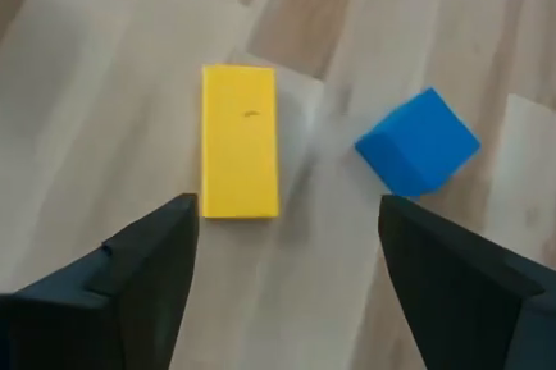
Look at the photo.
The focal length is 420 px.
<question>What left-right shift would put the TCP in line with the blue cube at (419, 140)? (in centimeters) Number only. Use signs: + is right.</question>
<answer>5.1</answer>
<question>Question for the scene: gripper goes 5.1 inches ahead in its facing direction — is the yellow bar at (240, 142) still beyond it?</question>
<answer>No</answer>
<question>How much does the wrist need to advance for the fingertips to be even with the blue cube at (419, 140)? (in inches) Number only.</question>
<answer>2.1</answer>
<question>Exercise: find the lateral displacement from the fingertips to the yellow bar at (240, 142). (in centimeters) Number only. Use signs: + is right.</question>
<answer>-1.8</answer>
